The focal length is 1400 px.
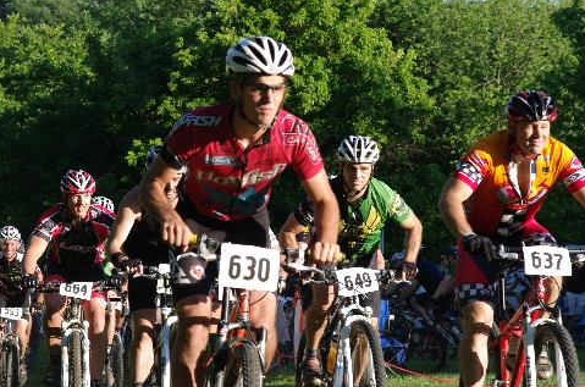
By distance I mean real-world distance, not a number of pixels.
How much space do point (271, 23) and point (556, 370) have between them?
39.7 metres

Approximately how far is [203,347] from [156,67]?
4026 centimetres

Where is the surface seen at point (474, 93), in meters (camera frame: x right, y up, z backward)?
(6.91, 3.81, -53.13)

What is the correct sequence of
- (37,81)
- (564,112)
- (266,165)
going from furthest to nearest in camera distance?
1. (37,81)
2. (564,112)
3. (266,165)

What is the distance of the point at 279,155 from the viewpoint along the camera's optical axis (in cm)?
667

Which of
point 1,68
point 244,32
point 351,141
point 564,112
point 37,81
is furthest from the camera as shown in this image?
point 1,68

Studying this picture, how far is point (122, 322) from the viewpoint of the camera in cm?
1478

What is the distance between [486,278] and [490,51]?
5025 centimetres

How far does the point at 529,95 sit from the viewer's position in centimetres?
773

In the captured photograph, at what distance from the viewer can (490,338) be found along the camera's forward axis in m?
7.95

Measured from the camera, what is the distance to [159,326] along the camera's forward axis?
9.45 m

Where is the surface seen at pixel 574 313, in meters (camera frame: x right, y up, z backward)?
(5.27, -2.24, -26.11)

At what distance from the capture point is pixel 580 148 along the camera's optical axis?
36.2 m

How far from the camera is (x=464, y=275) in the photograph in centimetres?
795

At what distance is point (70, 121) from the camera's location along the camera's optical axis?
47.9m

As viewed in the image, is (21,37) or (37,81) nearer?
(37,81)

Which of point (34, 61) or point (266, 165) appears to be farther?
point (34, 61)

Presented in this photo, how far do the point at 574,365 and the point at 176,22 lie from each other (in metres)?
46.5

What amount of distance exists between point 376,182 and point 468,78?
43870 mm

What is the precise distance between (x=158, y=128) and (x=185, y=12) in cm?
2390

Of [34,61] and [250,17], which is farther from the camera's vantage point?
[34,61]

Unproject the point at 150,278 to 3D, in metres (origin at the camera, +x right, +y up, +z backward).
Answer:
(-0.93, -0.56, -9.13)

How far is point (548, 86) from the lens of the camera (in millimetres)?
38908
